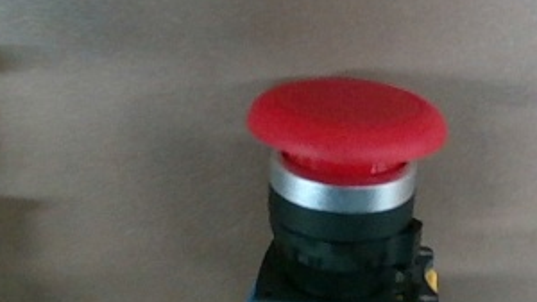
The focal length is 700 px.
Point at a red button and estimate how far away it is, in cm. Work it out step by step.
Position in the image: (344, 129)
Edges: (253, 130), (446, 130)
Size in pixels = 446 − 253 = 193 px
Physical size ≈ 3.7 cm
Depth = focal length × physical size / size in pixels = 700 × 3.7 / 193 = 13.4 cm
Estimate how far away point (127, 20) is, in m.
0.151
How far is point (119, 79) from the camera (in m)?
0.155
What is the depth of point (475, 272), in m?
0.164
